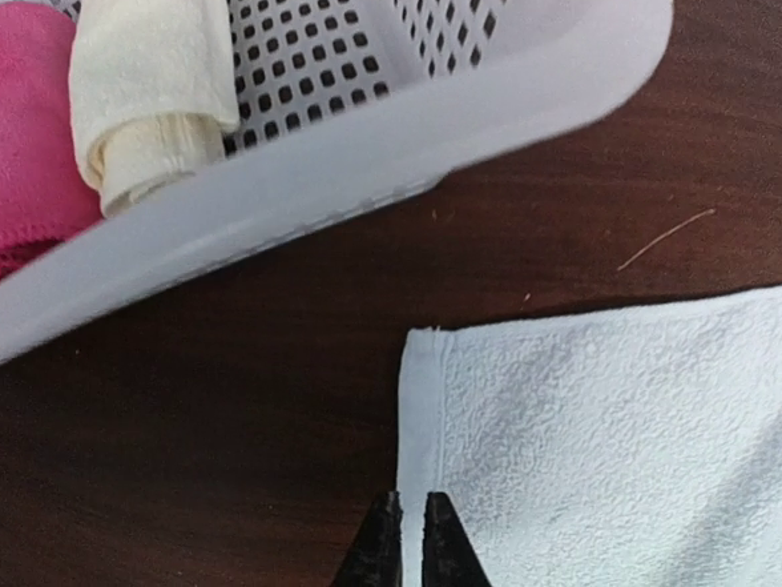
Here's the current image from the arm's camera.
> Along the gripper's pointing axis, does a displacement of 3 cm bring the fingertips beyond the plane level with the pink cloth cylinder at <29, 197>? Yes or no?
No.
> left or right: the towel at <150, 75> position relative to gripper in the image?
left
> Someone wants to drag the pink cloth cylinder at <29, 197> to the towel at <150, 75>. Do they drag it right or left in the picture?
right
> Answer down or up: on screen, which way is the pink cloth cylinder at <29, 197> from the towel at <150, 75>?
down
